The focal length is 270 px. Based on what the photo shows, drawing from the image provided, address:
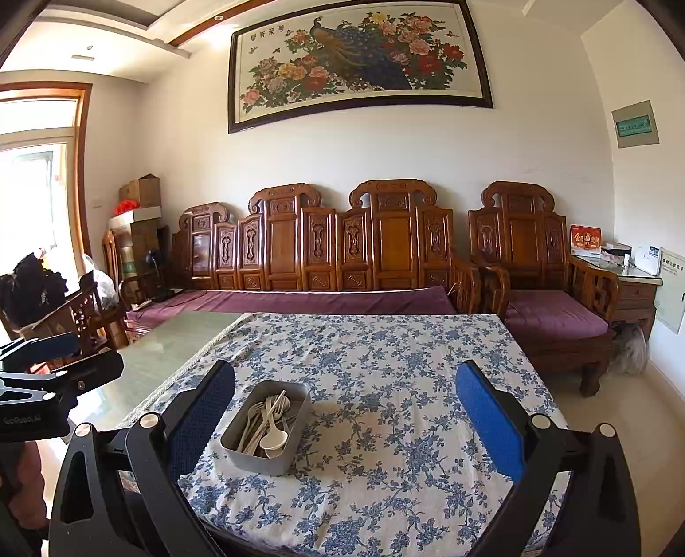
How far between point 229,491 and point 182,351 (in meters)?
0.589

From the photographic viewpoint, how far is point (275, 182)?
1.711 m

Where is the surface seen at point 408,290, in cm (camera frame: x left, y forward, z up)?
(-36.7, 150.4, -6.5)

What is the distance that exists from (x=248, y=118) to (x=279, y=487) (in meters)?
2.026

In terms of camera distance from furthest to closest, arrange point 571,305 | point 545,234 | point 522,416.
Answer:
point 545,234 > point 571,305 > point 522,416

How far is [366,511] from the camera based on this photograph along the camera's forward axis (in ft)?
0.945

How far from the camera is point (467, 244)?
1.529 meters

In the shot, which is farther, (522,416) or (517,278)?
(517,278)

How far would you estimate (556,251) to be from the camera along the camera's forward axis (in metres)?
1.300

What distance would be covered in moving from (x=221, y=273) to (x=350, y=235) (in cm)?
96.2

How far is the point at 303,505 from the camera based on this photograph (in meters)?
0.301

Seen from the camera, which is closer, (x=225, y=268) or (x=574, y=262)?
(x=574, y=262)

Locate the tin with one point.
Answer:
(258, 456)

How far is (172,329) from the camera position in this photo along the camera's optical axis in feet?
3.116

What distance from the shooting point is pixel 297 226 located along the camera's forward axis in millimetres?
1683

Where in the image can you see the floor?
(613, 414)

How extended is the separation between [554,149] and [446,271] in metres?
1.152

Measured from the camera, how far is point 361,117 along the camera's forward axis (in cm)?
148.7

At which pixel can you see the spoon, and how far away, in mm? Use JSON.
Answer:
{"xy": [274, 441], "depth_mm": 411}

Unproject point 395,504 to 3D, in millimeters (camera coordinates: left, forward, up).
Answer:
(-78, 294, -331)
